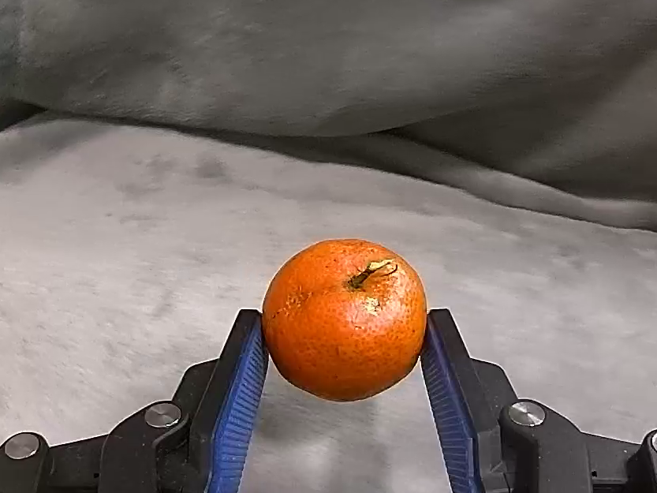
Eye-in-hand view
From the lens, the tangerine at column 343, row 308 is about 0.102 m away.
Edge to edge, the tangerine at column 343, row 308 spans 0.038 m.
